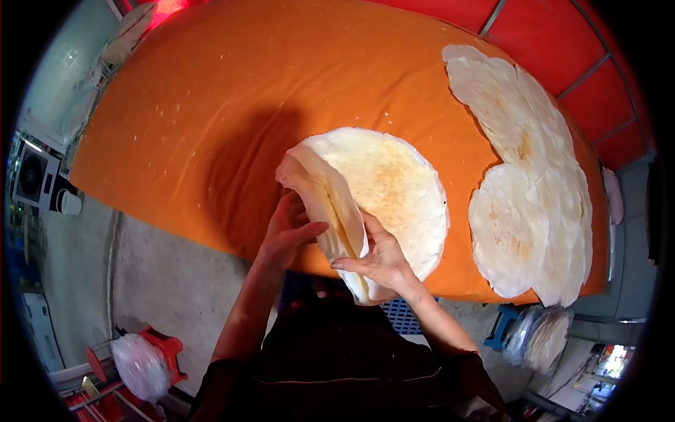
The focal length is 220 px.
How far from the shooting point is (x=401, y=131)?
509 millimetres

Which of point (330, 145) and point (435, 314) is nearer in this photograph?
point (435, 314)

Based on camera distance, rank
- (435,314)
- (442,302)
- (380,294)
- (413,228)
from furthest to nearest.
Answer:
(442,302)
(413,228)
(380,294)
(435,314)

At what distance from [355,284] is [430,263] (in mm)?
211

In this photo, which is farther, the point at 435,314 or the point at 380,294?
the point at 380,294

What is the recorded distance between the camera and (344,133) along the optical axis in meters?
0.480

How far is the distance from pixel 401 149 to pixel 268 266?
15.57 inches

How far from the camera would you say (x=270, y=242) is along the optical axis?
269 mm

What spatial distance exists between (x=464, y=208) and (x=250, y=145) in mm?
557

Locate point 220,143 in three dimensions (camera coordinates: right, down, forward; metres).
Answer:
(-0.280, -0.171, 0.463)

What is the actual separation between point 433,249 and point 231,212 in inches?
18.18

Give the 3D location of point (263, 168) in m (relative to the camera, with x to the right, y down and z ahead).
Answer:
(-0.158, -0.098, 0.461)

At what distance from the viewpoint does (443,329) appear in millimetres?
271

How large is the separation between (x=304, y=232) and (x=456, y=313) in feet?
5.359

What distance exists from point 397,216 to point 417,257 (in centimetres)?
10.3

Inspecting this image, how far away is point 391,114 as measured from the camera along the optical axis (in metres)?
0.516

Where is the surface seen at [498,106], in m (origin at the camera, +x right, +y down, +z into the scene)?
(0.613, -0.397, 0.557)

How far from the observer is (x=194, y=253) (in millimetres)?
1159

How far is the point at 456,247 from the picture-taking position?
0.463m

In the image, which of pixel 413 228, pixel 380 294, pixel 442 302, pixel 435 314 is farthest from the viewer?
pixel 442 302

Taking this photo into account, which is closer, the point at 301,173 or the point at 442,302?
the point at 301,173

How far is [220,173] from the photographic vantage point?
0.451m

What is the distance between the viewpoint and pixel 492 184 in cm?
49.3
